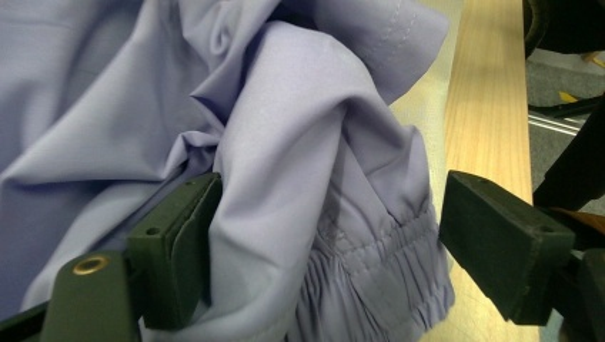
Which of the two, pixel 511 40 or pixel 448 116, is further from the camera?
pixel 511 40

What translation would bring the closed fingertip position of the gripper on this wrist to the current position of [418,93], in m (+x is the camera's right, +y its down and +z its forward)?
(0.068, -0.059, 0.092)

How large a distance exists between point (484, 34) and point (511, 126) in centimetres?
10.0

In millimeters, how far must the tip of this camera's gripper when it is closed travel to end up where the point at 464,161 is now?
113

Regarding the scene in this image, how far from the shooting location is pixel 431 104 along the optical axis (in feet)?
0.66

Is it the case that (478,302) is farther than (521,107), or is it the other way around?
(521,107)

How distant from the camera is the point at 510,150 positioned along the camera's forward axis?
19.1 centimetres

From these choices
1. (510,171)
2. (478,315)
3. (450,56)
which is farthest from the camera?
(450,56)

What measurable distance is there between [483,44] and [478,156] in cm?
11.7

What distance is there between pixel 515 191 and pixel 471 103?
6.9 cm

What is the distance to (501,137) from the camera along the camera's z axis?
0.20 m

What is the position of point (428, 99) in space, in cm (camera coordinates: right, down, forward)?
(8.3, -4.8, 20.4)

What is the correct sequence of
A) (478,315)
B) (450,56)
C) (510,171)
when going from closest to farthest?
(478,315)
(510,171)
(450,56)

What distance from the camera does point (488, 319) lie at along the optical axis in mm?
140

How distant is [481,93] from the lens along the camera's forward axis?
21.8 cm

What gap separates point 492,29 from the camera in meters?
0.26

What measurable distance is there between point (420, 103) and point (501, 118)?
5.7cm

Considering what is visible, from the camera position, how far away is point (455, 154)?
0.19 m

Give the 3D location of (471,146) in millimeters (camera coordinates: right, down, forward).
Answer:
(105, -16, 192)

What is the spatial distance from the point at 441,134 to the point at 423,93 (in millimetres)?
34

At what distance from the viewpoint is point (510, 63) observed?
0.24 meters

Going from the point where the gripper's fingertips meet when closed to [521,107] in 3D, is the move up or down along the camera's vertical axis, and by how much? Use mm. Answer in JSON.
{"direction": "up", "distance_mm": 52}

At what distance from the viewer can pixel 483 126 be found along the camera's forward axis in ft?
0.66

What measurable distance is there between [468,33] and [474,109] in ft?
0.29

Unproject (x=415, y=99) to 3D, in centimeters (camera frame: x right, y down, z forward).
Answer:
(7.4, -4.7, 20.3)

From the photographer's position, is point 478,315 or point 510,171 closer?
point 478,315
